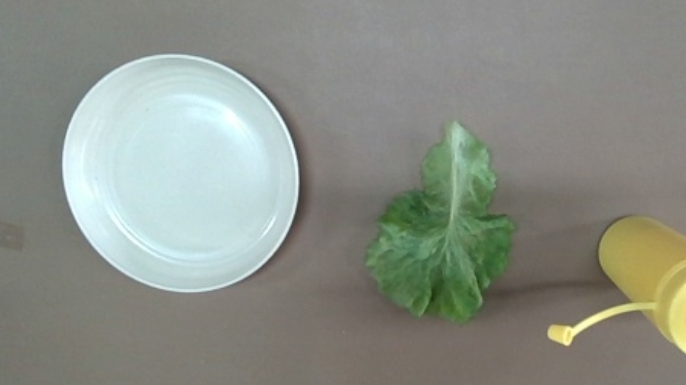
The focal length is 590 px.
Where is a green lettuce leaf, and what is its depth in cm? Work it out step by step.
Position in the image: (441, 248)
Edge pixels: (401, 305), (492, 170)
Span in the image = √((492 − 401)² + (305 − 170)²) = 163 px
True span ≈ 13.9 cm
Depth = focal length × true span / span in the image = 590 × 13.9 / 163 = 50.3 cm
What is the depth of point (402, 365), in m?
0.538
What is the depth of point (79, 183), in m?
0.492
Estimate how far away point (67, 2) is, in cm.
48.9
